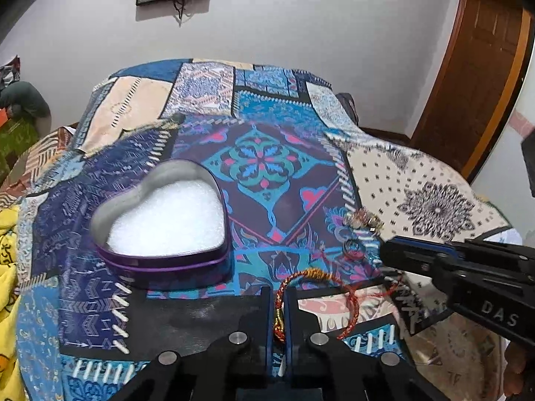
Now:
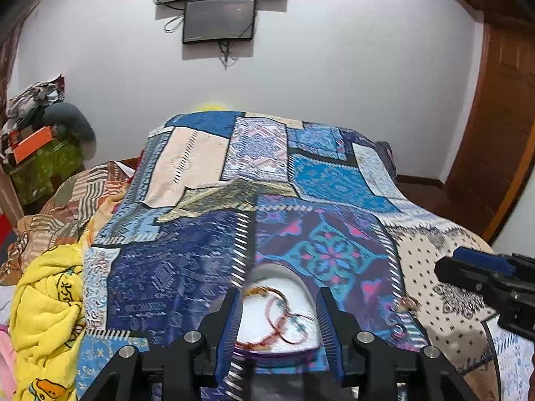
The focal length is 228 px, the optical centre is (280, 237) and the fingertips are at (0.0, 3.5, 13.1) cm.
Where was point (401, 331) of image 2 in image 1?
[358, 250]
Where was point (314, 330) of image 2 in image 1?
[219, 229]
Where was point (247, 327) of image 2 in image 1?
[140, 238]
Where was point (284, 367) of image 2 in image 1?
[185, 290]
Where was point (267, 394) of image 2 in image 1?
[159, 327]
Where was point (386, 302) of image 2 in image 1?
[336, 215]
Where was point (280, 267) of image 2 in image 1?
[188, 164]
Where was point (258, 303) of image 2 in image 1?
[157, 207]
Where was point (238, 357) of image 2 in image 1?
[126, 276]
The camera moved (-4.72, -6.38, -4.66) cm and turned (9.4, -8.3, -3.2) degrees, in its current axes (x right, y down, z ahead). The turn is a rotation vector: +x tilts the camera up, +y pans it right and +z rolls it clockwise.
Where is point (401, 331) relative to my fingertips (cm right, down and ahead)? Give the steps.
In image 1: (358, 250)
Lens distortion: too large to triangulate
Depth by eye ~ 22.0 cm
Right of the camera ~ 13.9 cm
Down from the camera ~ 11.0 cm
From the fingertips = (right, down, depth) - fingertips = (13.9, 11.0, 22.0) - (0.0, 3.5, 13.1) = (13.9, 7.5, 8.9) cm
Between the fingers? no
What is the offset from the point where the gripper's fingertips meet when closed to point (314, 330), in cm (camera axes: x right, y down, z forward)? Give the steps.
In image 1: (219, 229)
Lens distortion: too large to triangulate
Depth by eye ~ 18.6 cm
Right of the camera ~ 3.0 cm
Down from the camera ~ 8.1 cm
From the fingertips = (right, down, depth) - fingertips = (3.0, 8.1, 18.6) - (0.0, 3.5, 13.1) = (3.0, 4.6, 5.5) cm
Between the fingers? no
